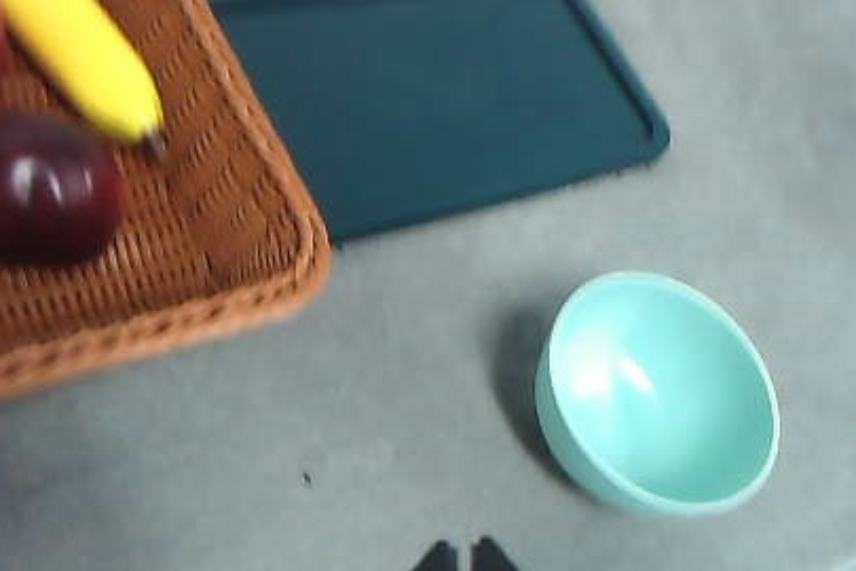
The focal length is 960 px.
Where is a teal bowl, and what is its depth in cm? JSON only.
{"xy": [658, 394], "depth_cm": 50.0}
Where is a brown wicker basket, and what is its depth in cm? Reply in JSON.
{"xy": [229, 231], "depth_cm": 42.5}
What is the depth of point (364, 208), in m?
0.490
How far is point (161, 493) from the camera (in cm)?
38.9
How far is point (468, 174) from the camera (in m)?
0.529
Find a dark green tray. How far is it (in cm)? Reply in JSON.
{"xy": [430, 94], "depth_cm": 54.9}
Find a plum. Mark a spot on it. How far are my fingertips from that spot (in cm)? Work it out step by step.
Where the fingertips would meet: pixel (474, 568), depth ≈ 12.3 cm
Plum: pixel (34, 191), depth ≈ 35.5 cm
Ahead = object depth - fingertip depth = 35.5 - 12.3 = 23.2 cm
Right of the fingertips ≈ -16.0 cm
Down from the fingertips ≈ -8.4 cm
Straight-line distance = √(ahead² + right² + down²) = √(23.2² + (-16.0)² + (-8.4)²) = 29.4 cm
